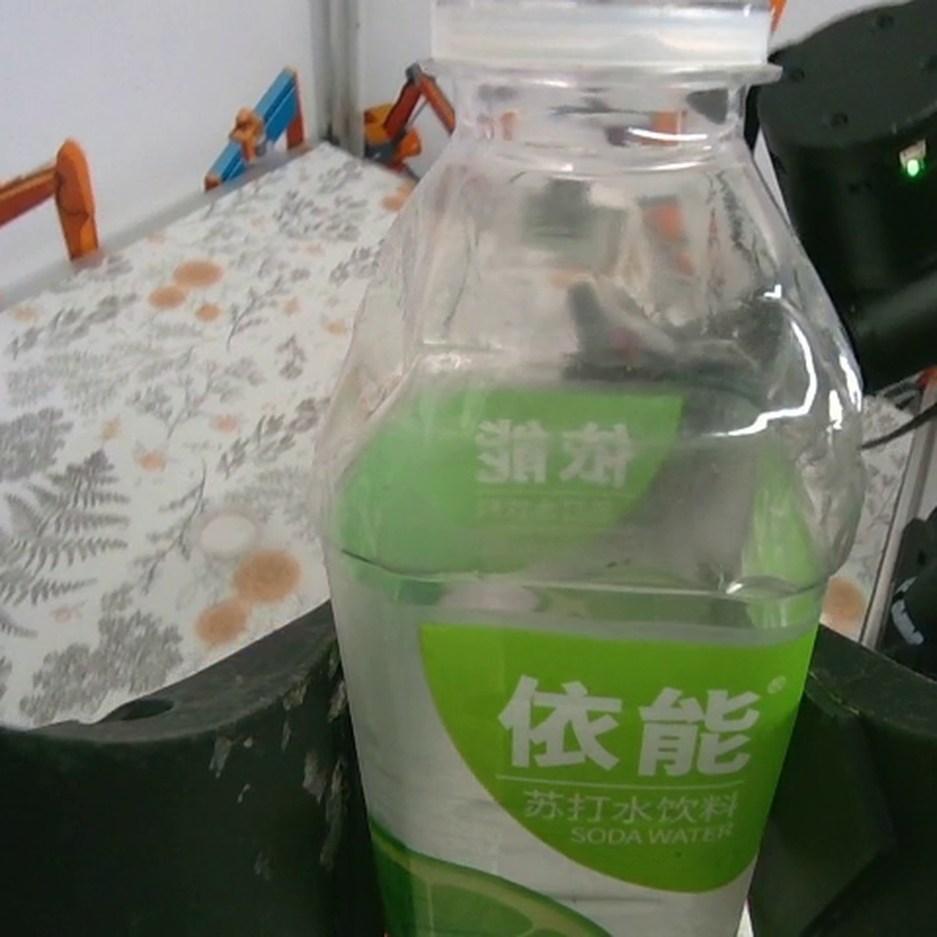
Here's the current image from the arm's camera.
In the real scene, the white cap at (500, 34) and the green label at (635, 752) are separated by 2.9 in, point to point.
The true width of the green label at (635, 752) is 1.4 in.
